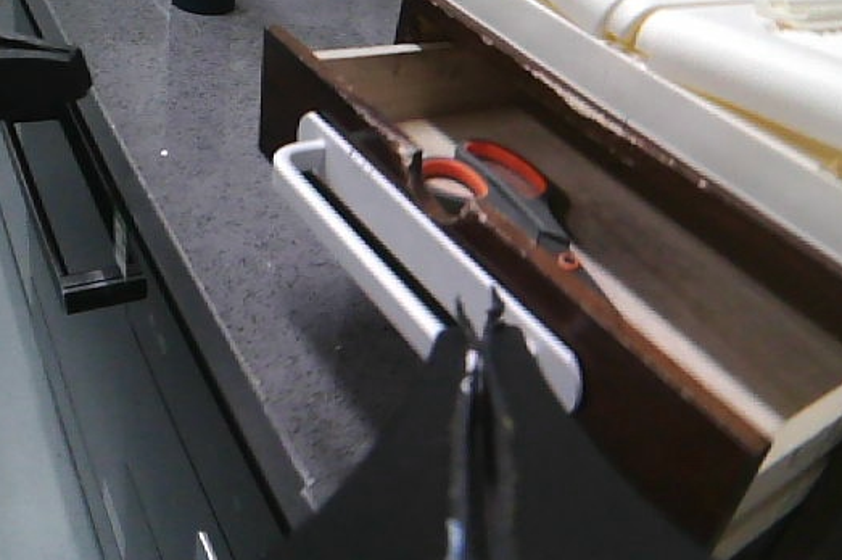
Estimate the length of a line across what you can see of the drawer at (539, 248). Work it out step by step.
Physical span ≈ 32.0 cm
Edge pixels: (264, 59), (830, 448)
Span in pixels = √((830 - 264)² + (448 - 59)²) = 687 px
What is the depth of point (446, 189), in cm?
43.1
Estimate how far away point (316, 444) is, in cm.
42.7
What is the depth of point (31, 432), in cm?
134.3
